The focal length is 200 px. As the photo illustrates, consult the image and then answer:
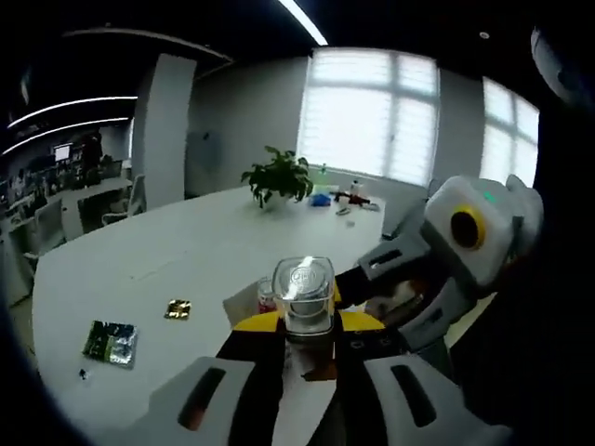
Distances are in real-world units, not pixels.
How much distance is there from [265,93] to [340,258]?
2787mm

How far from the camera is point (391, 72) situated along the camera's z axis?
173.4 cm

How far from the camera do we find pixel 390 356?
0.186 feet

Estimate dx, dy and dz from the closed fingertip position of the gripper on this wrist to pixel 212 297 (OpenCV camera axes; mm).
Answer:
(-222, 139, 311)

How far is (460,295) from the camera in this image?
97mm

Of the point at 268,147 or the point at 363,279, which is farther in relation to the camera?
the point at 268,147

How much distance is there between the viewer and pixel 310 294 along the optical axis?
0.261 ft

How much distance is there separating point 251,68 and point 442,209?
351.1cm

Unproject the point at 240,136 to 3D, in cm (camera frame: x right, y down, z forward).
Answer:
(-96.7, -136.6, 279.3)

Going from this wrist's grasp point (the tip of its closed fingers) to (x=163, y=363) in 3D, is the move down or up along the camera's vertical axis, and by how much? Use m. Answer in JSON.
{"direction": "down", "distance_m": 0.217}

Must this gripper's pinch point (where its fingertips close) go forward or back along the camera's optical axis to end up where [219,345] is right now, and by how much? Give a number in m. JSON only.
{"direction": "forward", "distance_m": 0.189}

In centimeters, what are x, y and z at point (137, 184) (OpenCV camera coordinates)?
(-153.6, -35.8, 133.7)

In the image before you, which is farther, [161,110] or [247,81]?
[247,81]

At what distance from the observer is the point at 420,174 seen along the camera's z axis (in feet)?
6.594

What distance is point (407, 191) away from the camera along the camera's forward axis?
2120 millimetres

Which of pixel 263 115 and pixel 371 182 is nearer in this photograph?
pixel 371 182

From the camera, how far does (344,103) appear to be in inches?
84.07

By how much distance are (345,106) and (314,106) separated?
41.7cm

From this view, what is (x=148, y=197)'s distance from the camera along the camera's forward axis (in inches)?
86.94

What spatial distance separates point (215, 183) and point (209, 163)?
0.383 m

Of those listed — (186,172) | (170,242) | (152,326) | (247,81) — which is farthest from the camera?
(186,172)

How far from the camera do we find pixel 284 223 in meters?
0.962

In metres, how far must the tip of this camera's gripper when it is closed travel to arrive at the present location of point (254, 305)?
0.151

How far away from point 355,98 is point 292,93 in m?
0.880

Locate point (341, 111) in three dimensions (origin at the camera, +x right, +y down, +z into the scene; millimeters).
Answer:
(507, -1406, 2185)

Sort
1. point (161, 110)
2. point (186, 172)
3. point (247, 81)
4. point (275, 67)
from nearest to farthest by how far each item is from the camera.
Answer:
point (161, 110) → point (275, 67) → point (247, 81) → point (186, 172)

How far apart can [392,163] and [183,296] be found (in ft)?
7.847
